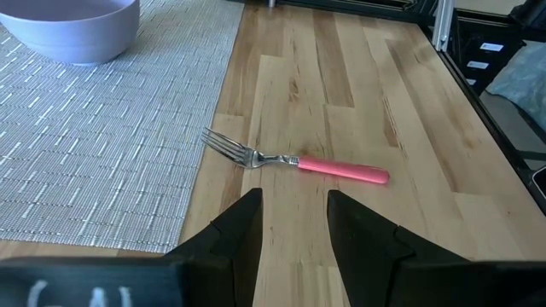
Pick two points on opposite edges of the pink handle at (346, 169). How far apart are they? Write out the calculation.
Actual size ≈ 9.2 cm
Opposite edges: (300, 161), (388, 177)
Size in the image = √((388 - 300)² + (177 - 161)²) = 89 px
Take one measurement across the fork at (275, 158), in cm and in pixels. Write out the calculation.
Actual size ≈ 19.2 cm
Opposite edges: (204, 142), (382, 184)
Size in the image = √((382 - 204)² + (184 - 142)²) = 183 px
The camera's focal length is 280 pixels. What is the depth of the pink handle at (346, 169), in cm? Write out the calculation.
Depth = focal length × actual size / size in the image = 280 × 9.2 / 89 = 28.9 cm
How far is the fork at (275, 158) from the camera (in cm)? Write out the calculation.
Depth = focal length × actual size / size in the image = 280 × 19.2 / 183 = 29.4 cm
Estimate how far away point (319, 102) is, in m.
0.36
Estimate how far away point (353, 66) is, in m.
0.44
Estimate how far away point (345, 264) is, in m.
0.09
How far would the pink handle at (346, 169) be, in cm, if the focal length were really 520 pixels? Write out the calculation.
Depth = focal length × actual size / size in the image = 520 × 9.2 / 89 = 53.8 cm
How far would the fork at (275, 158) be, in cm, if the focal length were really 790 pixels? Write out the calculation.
Depth = focal length × actual size / size in the image = 790 × 19.2 / 183 = 82.9 cm
